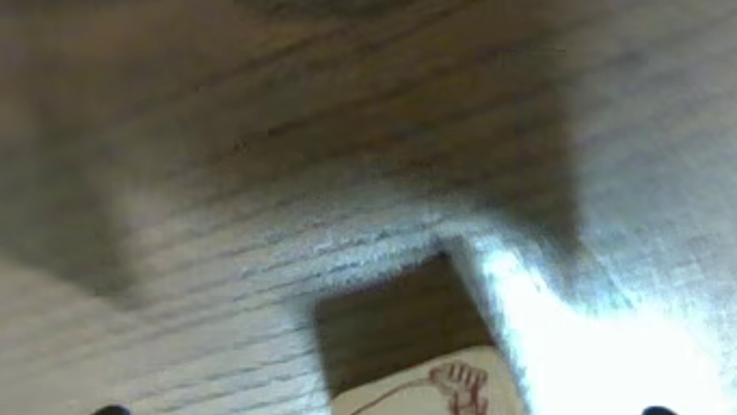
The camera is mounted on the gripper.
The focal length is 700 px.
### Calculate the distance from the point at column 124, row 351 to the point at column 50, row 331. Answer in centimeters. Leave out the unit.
1.2

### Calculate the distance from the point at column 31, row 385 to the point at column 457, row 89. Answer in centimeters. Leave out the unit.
8.6

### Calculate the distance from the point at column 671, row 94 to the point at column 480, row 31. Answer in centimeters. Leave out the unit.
2.8

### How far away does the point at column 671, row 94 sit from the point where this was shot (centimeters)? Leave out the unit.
9.7

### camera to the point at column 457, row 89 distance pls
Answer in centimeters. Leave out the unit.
9.8

